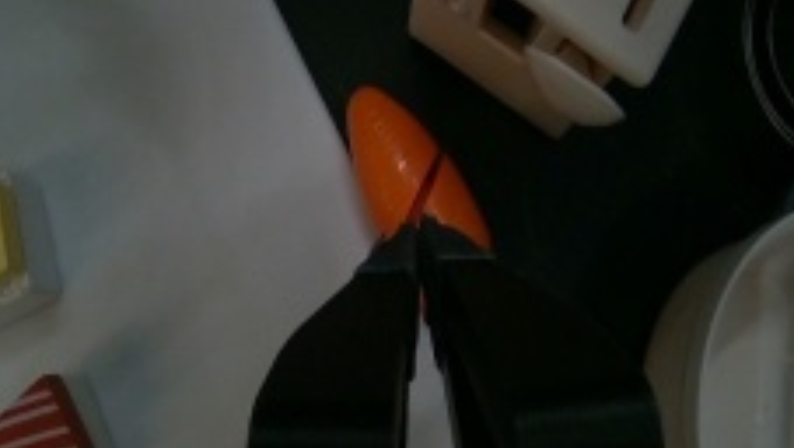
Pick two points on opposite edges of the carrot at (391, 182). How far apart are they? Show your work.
True size: about 3.3 cm
Edges: (361, 198), (442, 158)
Size in the image = sqrt((442 - 361)^2 + (198 - 158)^2) = 90 px
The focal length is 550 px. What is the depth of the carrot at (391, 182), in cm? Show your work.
Distance from the camera = focal length * true size / size in the image = 550 * 3.3 / 90 = 20.2 cm
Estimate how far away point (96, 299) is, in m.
0.216
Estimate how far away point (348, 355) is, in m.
0.084
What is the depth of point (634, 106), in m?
0.239
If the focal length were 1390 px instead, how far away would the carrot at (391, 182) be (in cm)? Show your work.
Distance from the camera = focal length * true size / size in the image = 1390 * 3.3 / 90 = 51.0 cm
